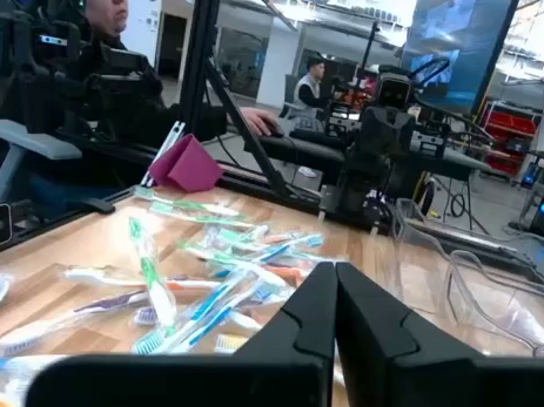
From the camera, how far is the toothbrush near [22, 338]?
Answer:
About 29.1cm
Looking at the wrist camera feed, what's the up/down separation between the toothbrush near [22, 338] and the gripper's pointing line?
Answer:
Down 13.6cm
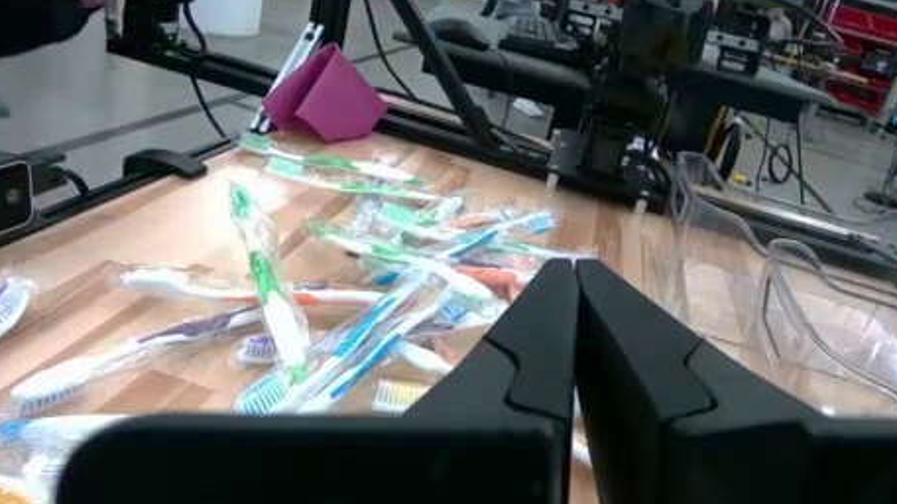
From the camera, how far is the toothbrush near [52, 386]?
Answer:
About 29.1cm
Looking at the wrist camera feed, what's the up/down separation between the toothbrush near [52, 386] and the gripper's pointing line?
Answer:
Down 13.6cm
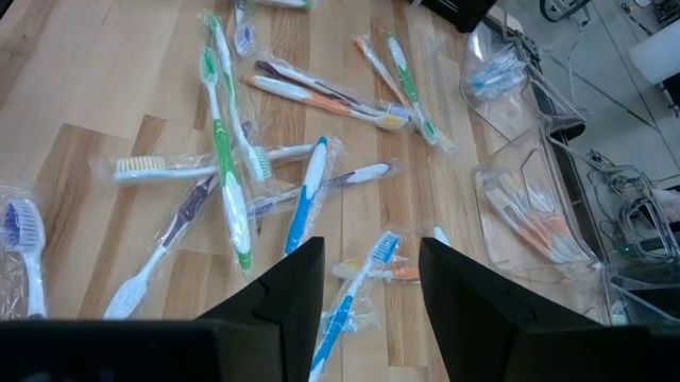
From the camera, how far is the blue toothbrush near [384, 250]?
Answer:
About 28.9cm
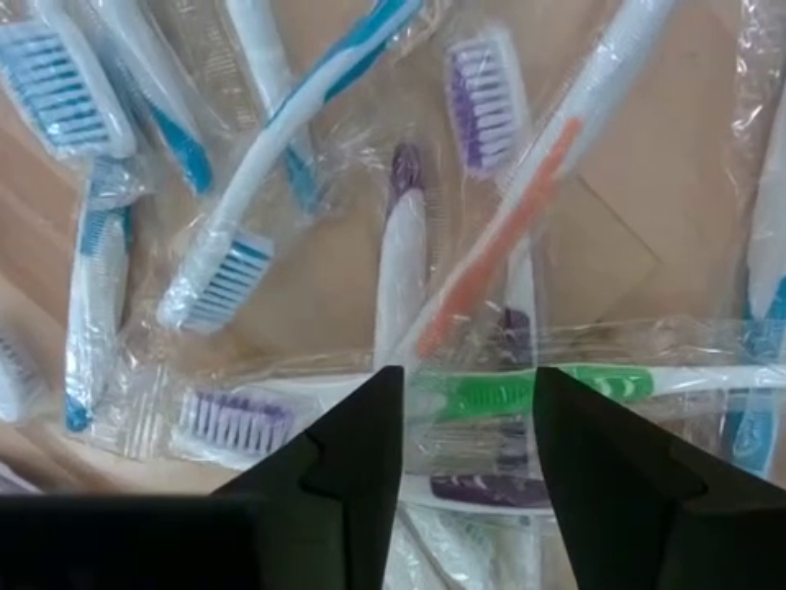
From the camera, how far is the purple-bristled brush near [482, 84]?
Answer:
About 11.5cm
